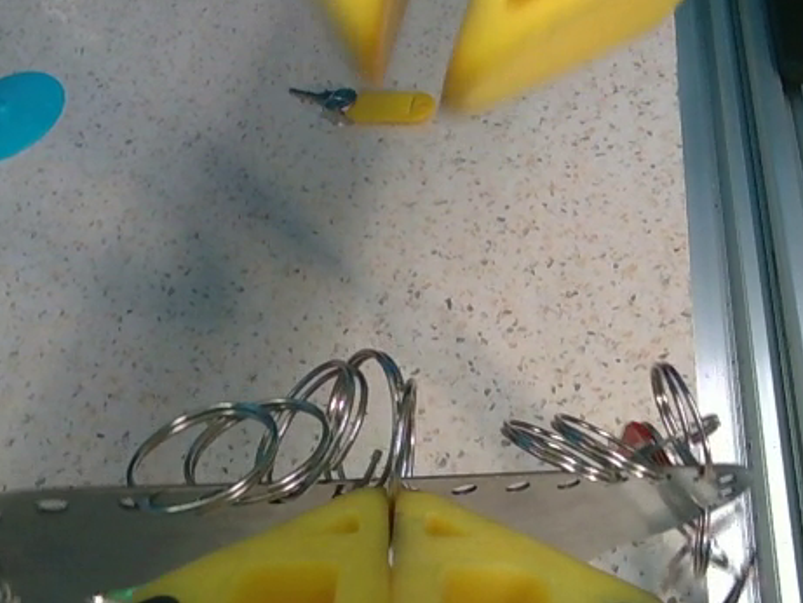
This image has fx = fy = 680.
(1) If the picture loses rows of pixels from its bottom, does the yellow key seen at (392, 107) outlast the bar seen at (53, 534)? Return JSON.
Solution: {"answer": "yes"}
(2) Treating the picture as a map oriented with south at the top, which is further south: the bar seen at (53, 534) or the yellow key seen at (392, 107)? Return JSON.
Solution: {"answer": "the yellow key"}
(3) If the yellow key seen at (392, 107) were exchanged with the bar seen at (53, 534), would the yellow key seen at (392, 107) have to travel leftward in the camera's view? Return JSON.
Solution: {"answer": "yes"}
